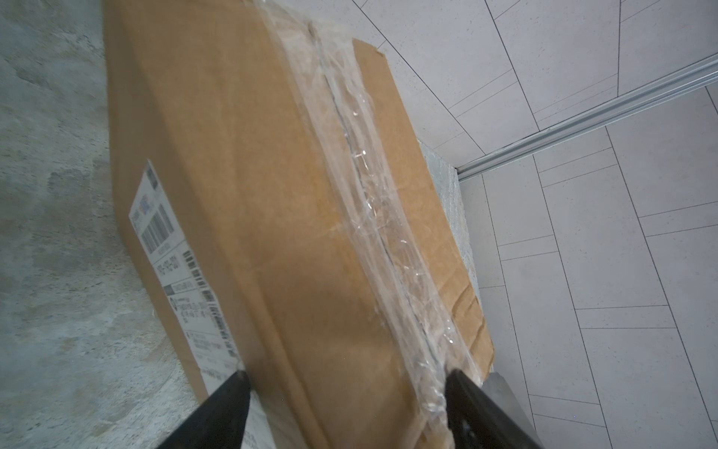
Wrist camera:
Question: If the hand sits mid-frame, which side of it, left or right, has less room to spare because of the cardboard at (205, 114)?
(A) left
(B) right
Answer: A

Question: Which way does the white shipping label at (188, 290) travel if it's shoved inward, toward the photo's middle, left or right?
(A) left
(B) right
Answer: B

